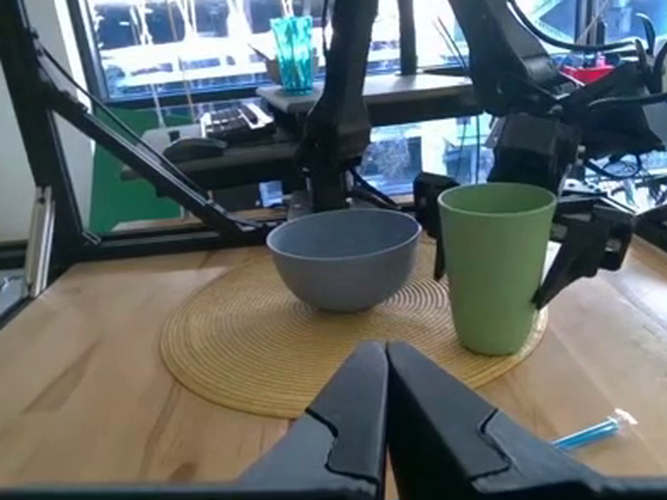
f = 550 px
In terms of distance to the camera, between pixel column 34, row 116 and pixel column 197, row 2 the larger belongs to pixel column 197, row 2.
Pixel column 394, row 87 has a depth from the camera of 120 cm.
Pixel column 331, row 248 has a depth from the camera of 58 cm.
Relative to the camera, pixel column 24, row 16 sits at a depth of 66 cm.
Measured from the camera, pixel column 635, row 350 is 43 cm away.
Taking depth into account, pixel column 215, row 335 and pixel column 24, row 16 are 46 cm apart.
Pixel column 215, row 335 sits 51 cm from the camera.
